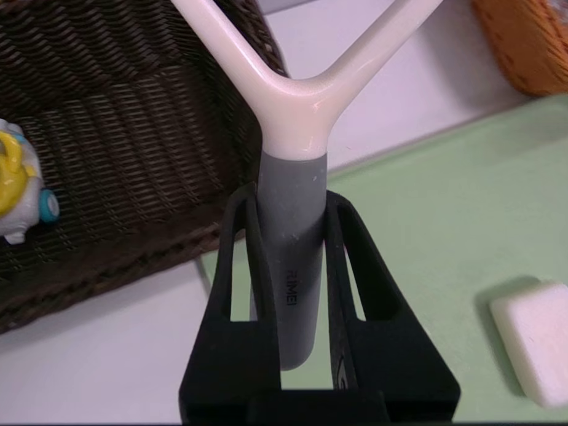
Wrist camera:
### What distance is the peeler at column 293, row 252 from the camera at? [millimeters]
Close to 114mm.

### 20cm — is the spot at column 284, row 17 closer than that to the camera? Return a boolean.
False

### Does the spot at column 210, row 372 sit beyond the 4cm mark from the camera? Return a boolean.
True

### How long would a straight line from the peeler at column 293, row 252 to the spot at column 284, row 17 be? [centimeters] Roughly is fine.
They're about 33cm apart.

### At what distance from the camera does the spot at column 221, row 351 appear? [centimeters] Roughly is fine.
The camera is 7cm from the spot at column 221, row 351.

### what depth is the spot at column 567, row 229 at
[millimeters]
Around 370mm.

